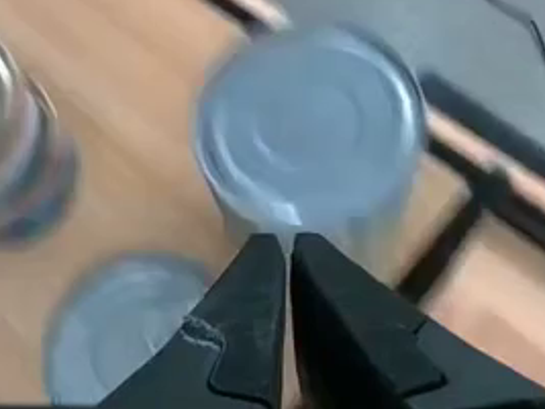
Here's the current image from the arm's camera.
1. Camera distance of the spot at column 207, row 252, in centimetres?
32.7 centimetres
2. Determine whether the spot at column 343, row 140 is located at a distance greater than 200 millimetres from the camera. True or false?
true
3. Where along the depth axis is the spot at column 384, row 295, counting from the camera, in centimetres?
8.4 centimetres
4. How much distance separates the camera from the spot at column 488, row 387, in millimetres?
63 millimetres
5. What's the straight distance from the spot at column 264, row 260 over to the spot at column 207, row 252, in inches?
9.3 inches
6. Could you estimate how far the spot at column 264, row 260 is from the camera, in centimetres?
9.3 centimetres
